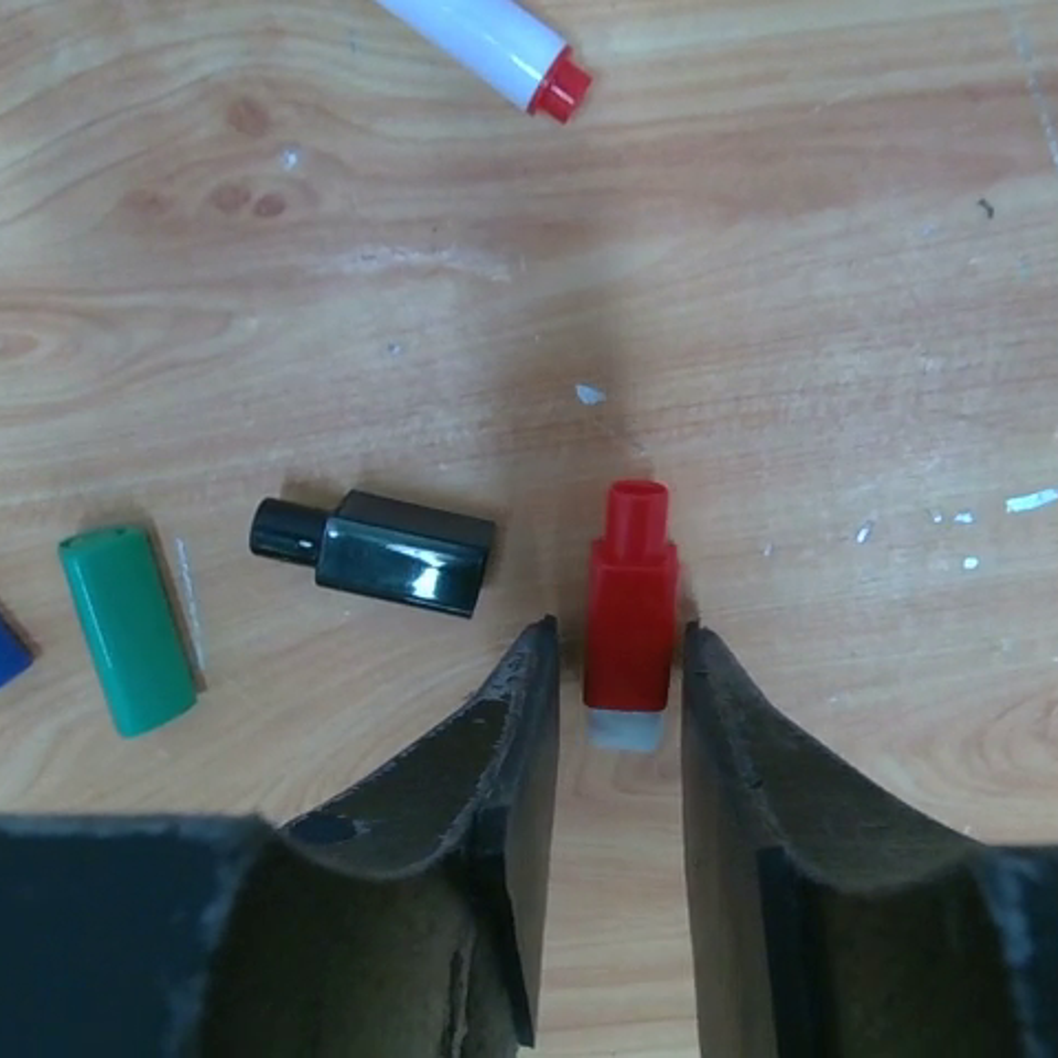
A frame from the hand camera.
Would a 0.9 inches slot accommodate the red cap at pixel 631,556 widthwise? Yep
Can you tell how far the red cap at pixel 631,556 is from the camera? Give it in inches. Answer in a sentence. The range from the camera to the red cap at pixel 631,556 is 5.4 inches.
